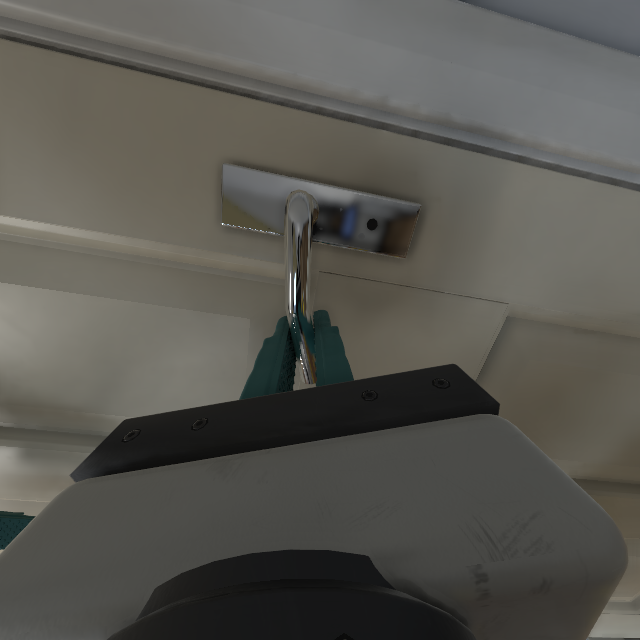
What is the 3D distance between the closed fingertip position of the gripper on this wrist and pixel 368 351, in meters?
0.08

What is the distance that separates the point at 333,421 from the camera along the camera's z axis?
6.0 centimetres

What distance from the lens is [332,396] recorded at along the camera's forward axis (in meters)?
0.07

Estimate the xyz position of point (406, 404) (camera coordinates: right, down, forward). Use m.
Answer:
(0.023, 0.022, 0.061)

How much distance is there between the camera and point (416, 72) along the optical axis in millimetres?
141

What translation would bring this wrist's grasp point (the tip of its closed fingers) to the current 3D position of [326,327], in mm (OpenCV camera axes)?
(16, -1, -41)

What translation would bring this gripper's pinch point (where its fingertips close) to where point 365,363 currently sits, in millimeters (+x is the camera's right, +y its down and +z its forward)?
(57, 38, 45)

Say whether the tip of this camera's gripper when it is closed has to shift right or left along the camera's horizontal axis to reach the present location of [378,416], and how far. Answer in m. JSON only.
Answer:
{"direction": "right", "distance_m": 0.027}

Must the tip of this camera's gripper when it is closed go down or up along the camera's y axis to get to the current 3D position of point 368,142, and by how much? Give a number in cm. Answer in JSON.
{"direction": "up", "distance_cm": 13.2}

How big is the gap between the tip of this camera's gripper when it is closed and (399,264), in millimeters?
96

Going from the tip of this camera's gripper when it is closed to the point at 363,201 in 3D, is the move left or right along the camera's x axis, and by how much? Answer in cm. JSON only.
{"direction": "right", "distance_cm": 4.4}

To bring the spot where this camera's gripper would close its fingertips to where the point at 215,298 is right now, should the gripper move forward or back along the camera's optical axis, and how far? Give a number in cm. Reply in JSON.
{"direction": "forward", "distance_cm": 2.2}

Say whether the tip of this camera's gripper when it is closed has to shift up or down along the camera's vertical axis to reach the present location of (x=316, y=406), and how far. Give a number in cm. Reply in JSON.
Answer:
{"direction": "down", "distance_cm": 1.9}

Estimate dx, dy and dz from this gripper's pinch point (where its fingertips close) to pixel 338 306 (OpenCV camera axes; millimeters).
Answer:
(28, -18, 23)

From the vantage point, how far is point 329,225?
0.586ft

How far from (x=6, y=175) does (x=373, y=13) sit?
0.26 metres

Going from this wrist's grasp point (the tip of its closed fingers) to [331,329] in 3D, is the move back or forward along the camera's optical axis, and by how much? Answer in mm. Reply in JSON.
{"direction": "back", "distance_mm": 44}

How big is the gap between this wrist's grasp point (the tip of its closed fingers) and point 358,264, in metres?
0.07

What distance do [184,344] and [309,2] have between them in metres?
0.25

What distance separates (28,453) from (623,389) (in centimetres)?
66.6
